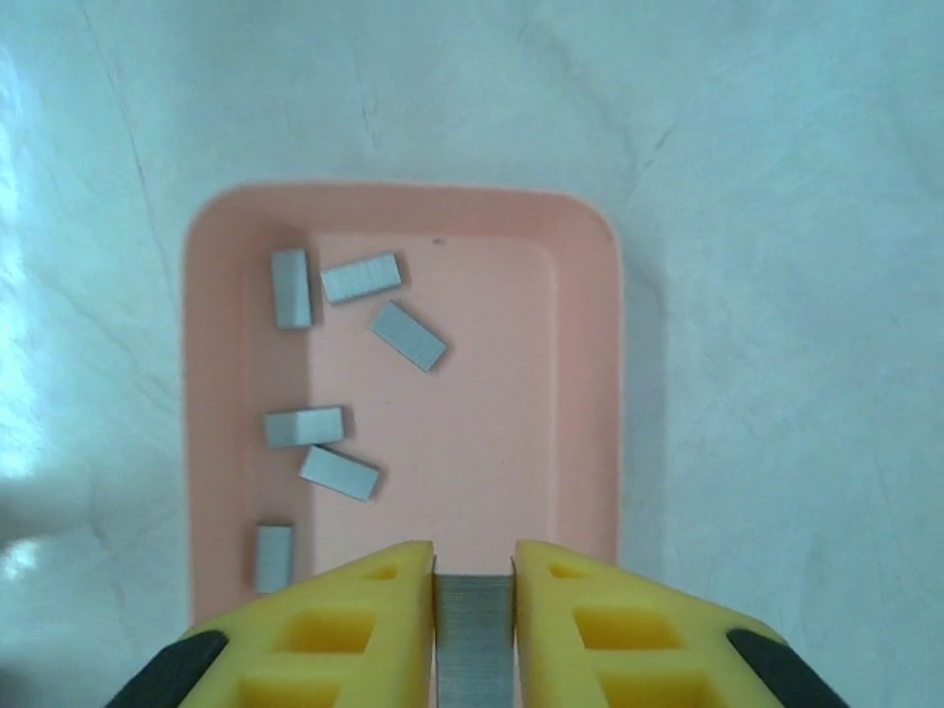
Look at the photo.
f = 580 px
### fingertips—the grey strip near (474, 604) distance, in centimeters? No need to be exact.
1 centimeter

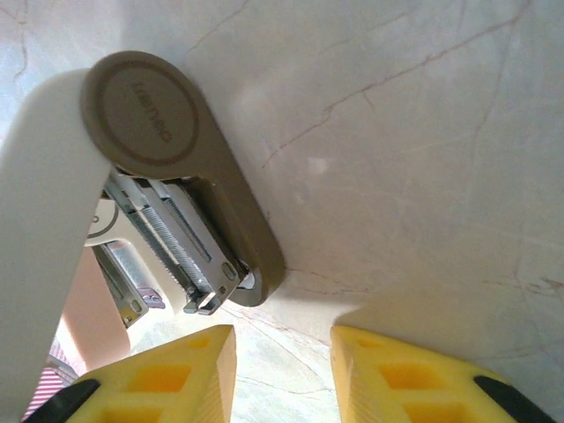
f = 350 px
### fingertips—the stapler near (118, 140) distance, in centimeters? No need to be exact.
6 centimeters

